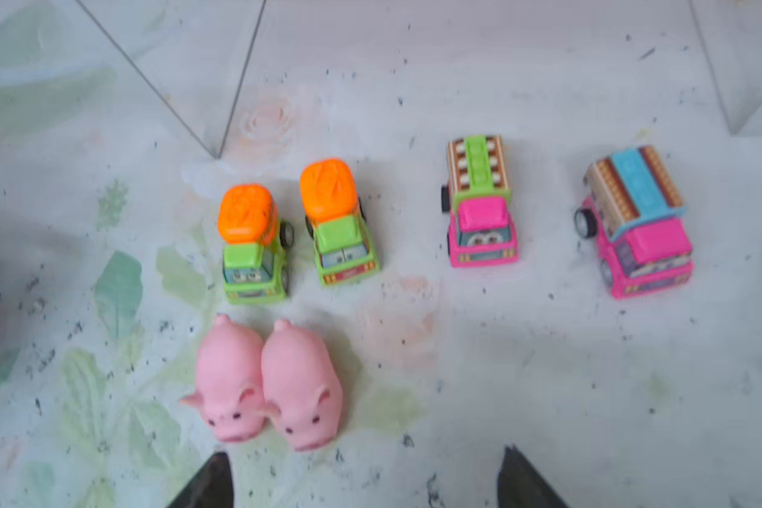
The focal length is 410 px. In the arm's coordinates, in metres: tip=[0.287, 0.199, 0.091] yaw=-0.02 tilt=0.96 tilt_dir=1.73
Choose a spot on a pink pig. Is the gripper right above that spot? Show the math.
Pink pig: pixel (304, 389)
Where the gripper would land: (409, 468)
Gap right in the picture ≈ -0.037 m
Gap up in the picture ≈ 0.025 m
Picture right, in the arm's axes = (cos(yaw), sin(yaw)) = (cos(-0.02), sin(-0.02)) = (1.000, -0.020)
Picture up, in the arm's axes = (-sin(yaw), cos(yaw)) = (0.020, 1.000)
Move = gap right · picture right + gap up · picture up = -0.037 · (1.000, -0.020) + 0.025 · (0.020, 1.000) = (-0.036, 0.026) m
Target = tip + move = (0.287, 0.199) + (-0.036, 0.026) = (0.251, 0.225) m
Length of the move = √((-0.036)² + 0.026²) = 0.044 m
Lined up (within 0.02 m)? 0.044 ≥ 0.02, so no
